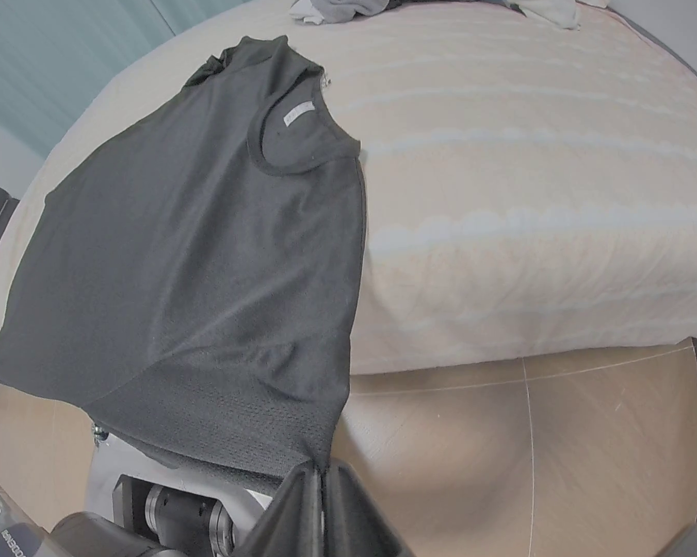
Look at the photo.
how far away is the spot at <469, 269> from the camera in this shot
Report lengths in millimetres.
About 166 mm.
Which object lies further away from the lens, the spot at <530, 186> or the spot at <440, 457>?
The spot at <440, 457>, by depth.
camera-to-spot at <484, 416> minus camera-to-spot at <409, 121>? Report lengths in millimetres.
It's 244 mm deeper.
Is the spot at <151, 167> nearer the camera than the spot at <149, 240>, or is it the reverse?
Should be the spot at <149, 240>.
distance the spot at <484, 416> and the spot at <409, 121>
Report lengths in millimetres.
Around 503 mm, point to point.
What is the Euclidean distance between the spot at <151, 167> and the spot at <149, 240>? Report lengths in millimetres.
About 126 mm, straight-line.
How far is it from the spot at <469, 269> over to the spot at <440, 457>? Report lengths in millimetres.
438 mm or so.
